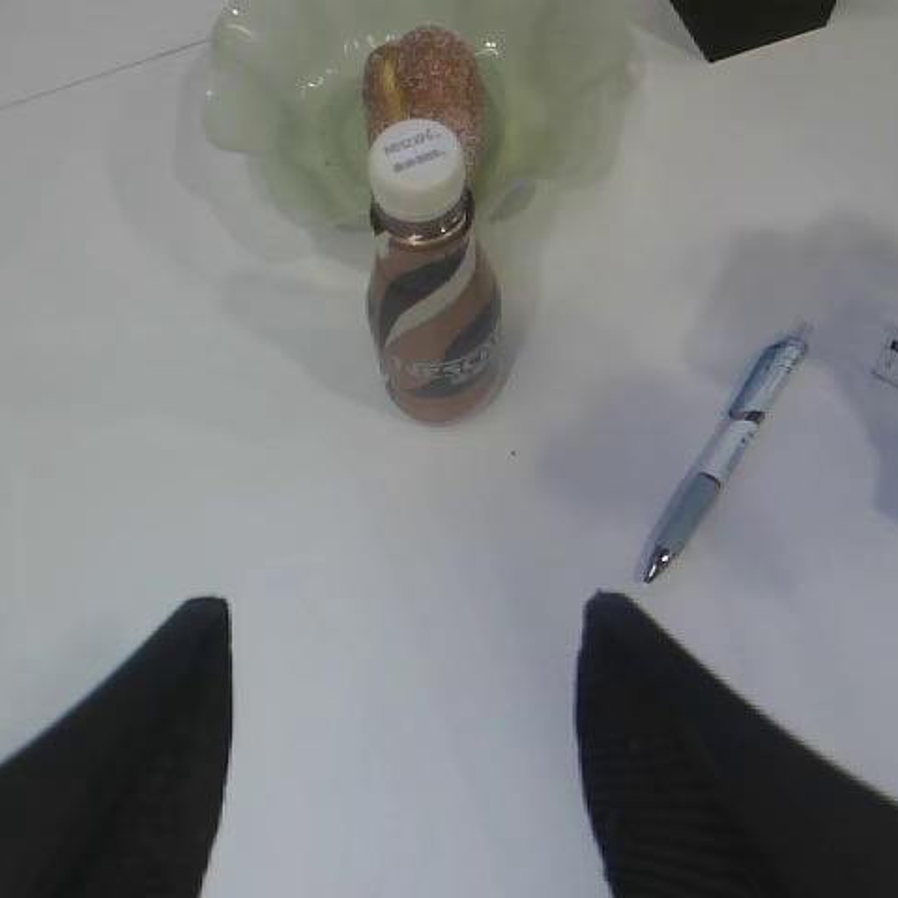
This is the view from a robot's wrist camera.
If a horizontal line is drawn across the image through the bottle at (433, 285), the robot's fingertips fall below it.
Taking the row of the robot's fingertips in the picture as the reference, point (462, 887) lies below it.
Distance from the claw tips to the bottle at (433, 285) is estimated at 0.236 meters.
